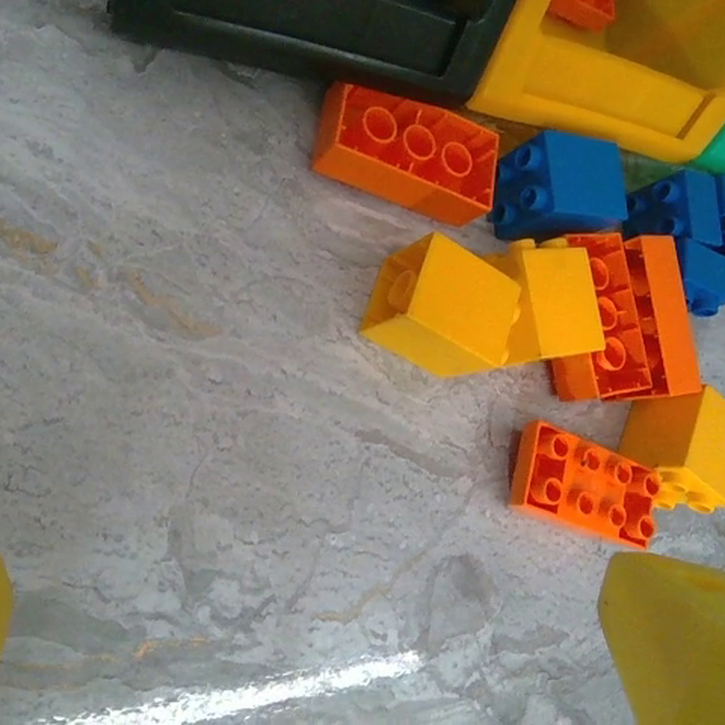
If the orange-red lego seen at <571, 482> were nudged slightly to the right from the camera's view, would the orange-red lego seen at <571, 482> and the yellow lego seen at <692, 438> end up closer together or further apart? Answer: Closer together
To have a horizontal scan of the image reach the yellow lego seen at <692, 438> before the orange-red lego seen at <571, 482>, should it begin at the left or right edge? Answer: Right
